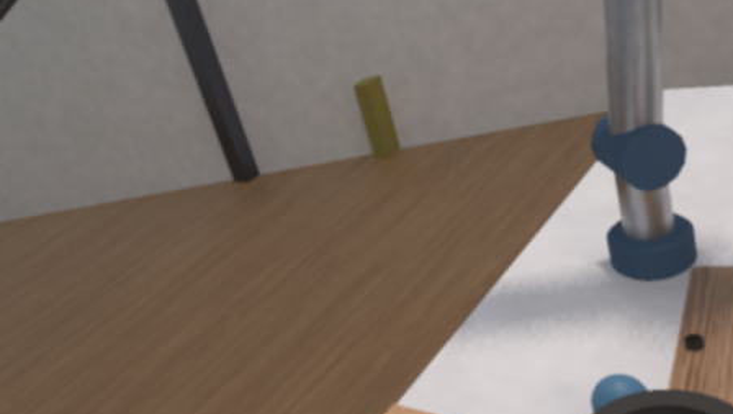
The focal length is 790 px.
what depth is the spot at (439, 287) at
Approx. 2.362m.

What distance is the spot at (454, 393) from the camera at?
Approx. 0.640m.

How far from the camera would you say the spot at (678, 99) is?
Approx. 1.058m.

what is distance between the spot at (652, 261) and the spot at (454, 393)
Approx. 0.211m.

